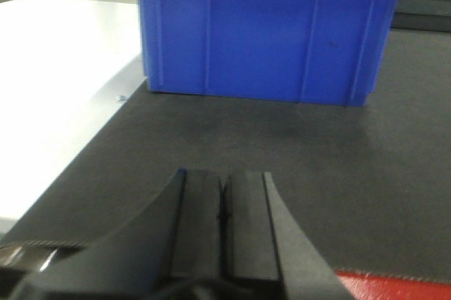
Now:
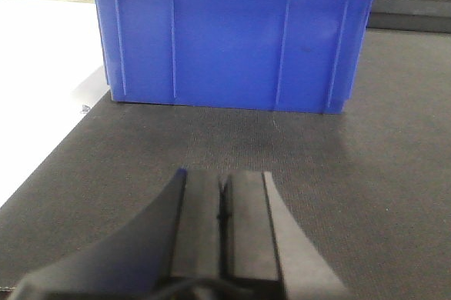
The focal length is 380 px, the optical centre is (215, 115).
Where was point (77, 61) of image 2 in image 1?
[111, 55]
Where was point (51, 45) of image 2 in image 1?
[86, 40]
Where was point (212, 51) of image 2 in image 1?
[243, 45]
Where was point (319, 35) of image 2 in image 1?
[345, 31]
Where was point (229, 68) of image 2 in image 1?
[258, 62]
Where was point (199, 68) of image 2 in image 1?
[230, 61]
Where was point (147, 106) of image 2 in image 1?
[180, 96]
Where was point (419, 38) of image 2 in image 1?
[443, 38]
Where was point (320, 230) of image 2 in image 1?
[344, 206]
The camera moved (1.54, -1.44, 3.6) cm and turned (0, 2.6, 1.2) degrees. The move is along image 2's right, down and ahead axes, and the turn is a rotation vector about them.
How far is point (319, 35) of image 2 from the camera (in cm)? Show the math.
Match in image 1: (345, 31)
Lens distortion: small
With the camera's turn undone = (345, 31) rotated by (0, -2.6, -1.2) degrees = (324, 30)
Disparity in x = 324 − 319 = 5 px, too small to triangulate
Depth by eye ≈ 46.2 cm
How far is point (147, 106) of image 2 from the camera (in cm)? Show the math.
Match in image 1: (180, 96)
Lens distortion: small
With the camera's turn undone = (180, 96) rotated by (0, -2.6, -1.2) degrees = (162, 97)
Disparity in x = 162 − 147 = 15 px
Pixels from centre = 162 − 215 = -53 px
Depth = (focal length × move right − pixels from centre × move ahead) / disparity = (380 × 1.54 − (-53) × 3.6) / 15 = (585.2 − (-190.8)) / 15 = 776 / 15 = 51.7 cm
